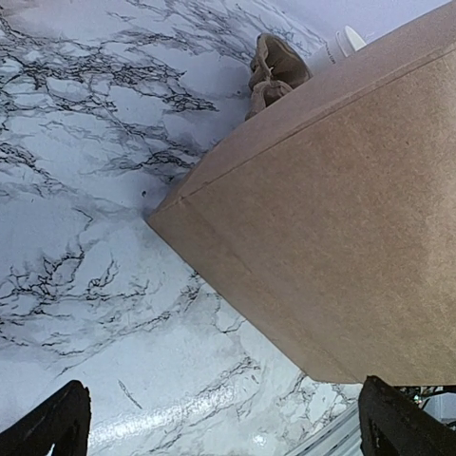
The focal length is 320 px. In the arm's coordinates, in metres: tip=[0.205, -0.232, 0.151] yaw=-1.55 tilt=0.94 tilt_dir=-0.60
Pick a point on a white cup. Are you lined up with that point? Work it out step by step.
White cup: at (346, 43)
Spot straight below the gripper: (96, 359)
Error right in the picture: about 0.239 m
Error up in the picture: about 0.370 m
Picture right, in the arm's axes = (cos(yaw), sin(yaw)) = (cos(-1.55), sin(-1.55)) = (0.021, -1.000)
Picture up, in the arm's axes = (-sin(yaw), cos(yaw)) = (1.000, 0.021)
Move = error right * picture right + error up * picture up = 0.239 * (0.021, -1.000) + 0.370 * (1.000, 0.021) = (0.375, -0.231) m
New position = tip + move = (0.205, -0.232) + (0.375, -0.231) = (0.580, -0.463) m
Distance to move = sqrt(0.375^2 + (-0.231)^2) = 0.440 m
Lined up (within 0.02 m)? 0.440 >= 0.02, so no
